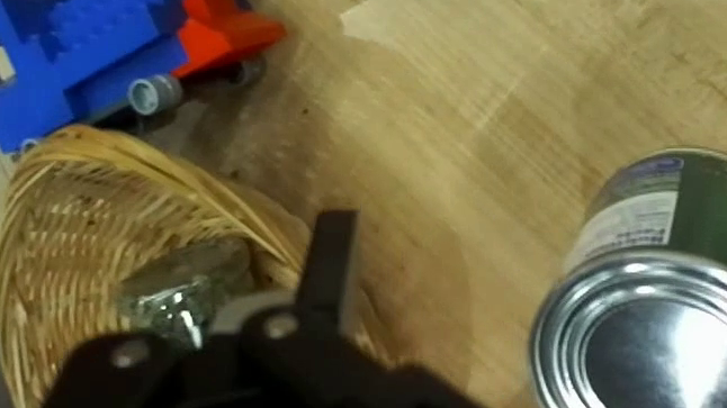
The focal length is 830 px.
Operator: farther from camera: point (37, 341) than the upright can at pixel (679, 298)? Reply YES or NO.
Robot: YES
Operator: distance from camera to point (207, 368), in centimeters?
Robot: 11.6 cm
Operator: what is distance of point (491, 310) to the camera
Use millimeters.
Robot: 298 mm
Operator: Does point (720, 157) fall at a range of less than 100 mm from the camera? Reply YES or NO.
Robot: NO
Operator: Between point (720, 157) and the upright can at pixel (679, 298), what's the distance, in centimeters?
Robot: 7.1 cm
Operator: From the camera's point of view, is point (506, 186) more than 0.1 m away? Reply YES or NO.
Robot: YES
